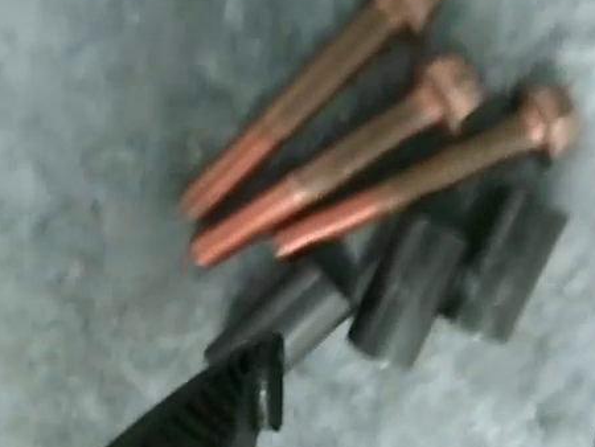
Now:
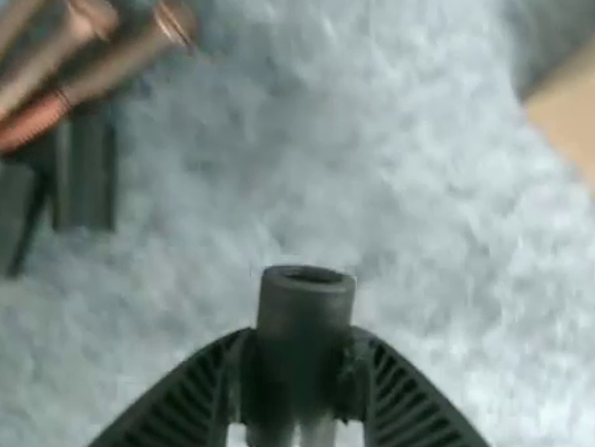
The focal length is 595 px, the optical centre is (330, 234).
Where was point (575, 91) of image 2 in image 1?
out of view
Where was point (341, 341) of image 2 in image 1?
on the gripper
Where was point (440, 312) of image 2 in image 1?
out of view
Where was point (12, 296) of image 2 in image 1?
hidden
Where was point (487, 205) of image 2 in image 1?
out of view
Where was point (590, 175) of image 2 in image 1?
out of view
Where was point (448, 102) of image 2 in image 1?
out of view
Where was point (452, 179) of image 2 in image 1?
out of view
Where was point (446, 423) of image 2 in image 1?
on the gripper
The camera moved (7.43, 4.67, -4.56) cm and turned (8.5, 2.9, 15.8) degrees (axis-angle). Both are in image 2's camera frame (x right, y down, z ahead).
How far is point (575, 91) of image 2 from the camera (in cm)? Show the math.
Match in image 1: out of view, so can't triangulate
Depth ~ 17.4 cm
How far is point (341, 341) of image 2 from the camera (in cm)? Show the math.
Match in image 1: it moves with the camera, so can't triangulate
Depth ~ 11.7 cm
